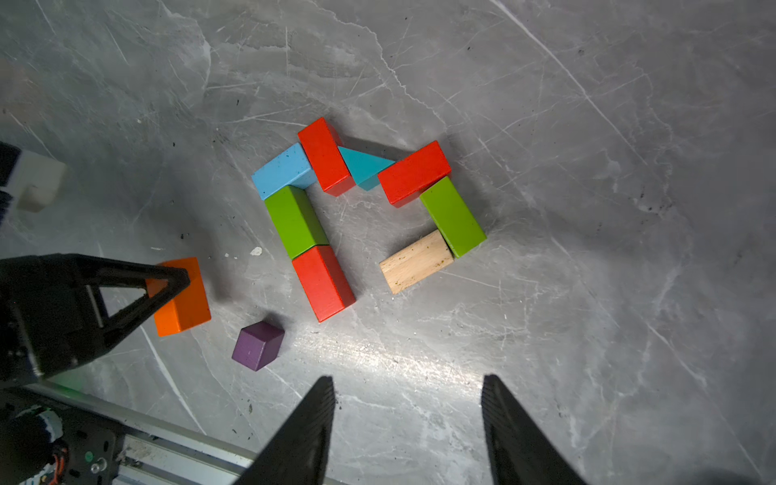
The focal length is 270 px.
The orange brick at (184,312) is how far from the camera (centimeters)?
The camera is 24.3 cm from the orange brick at (184,312).
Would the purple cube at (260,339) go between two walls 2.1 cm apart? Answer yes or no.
No.
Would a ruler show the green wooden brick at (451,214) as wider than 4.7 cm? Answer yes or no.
No.
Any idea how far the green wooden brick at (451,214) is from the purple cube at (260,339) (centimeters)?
Estimated: 20.6 cm.
